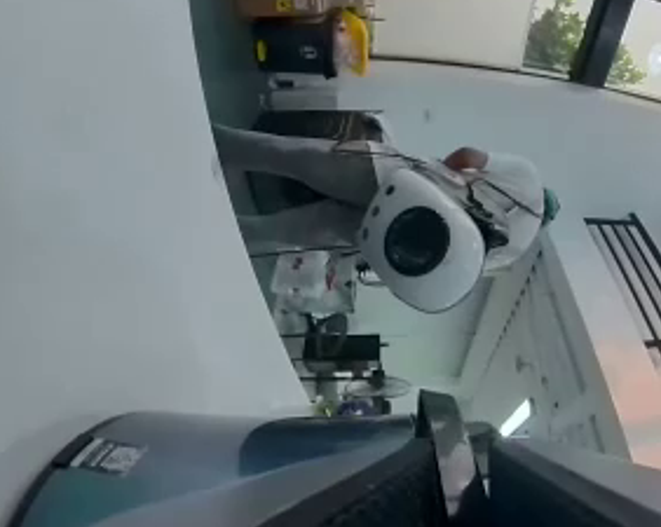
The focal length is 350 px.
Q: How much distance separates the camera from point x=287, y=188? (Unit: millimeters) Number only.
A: 2354
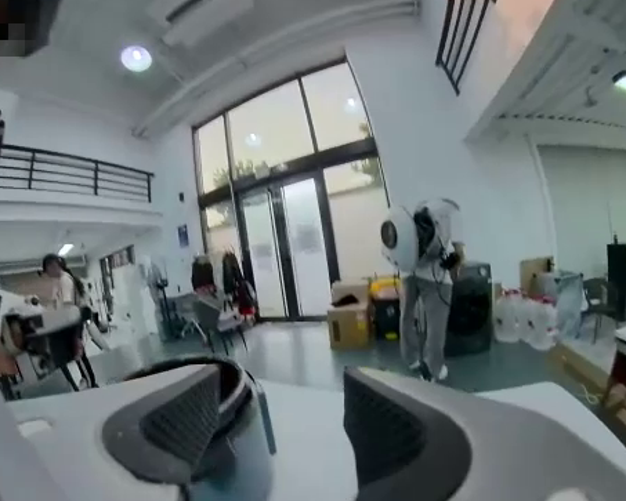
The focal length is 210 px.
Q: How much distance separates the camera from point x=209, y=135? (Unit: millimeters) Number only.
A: 4043
